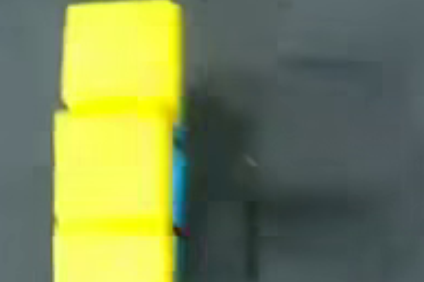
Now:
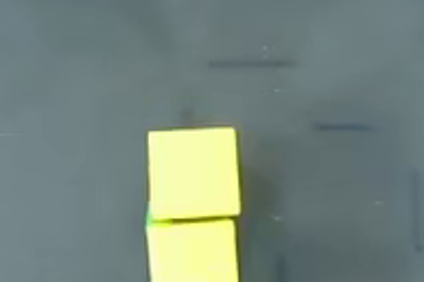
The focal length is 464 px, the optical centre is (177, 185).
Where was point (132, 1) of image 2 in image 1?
out of view
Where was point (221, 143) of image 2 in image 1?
[158, 20]
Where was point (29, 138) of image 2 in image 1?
out of view
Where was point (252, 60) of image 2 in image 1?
out of view
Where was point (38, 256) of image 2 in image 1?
out of view
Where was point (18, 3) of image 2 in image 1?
out of view
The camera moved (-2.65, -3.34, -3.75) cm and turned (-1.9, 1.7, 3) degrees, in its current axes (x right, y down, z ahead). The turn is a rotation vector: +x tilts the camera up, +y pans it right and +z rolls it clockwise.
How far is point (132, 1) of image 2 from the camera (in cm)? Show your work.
In image 1: out of view, so can't triangulate
Depth: about 25.1 cm
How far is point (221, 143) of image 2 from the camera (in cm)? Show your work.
In image 1: (158, 20)
Lens distortion: too large to triangulate
Depth: about 15.6 cm
